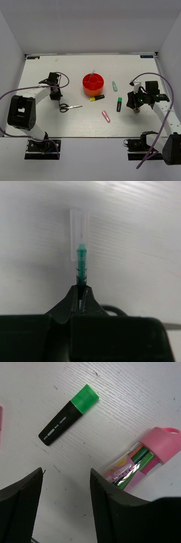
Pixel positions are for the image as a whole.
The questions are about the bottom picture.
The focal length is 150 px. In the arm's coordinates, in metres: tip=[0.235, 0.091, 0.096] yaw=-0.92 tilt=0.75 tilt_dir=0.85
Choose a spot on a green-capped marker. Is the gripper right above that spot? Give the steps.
Green-capped marker: at (68, 414)
Spot straight below the gripper: (78, 457)
Offset right in the image ≈ -0.013 m
Offset up in the image ≈ 0.062 m
Image right, in the arm's axes = (cos(yaw), sin(yaw)) = (cos(-0.92), sin(-0.92)) = (0.606, -0.796)
Image up, in the arm's axes = (-sin(yaw), cos(yaw)) = (0.796, 0.606)
Move = offset right × image right + offset up × image up = -0.013 × (0.606, -0.796) + 0.062 × (0.796, 0.606) = (0.041, 0.048) m
Target = tip + move = (0.235, 0.091) + (0.041, 0.048) = (0.276, 0.139) m
Length of the move = √(0.041² + 0.048²) = 0.063 m
Lined up (within 0.02 m)? 0.063 ≥ 0.02, so no
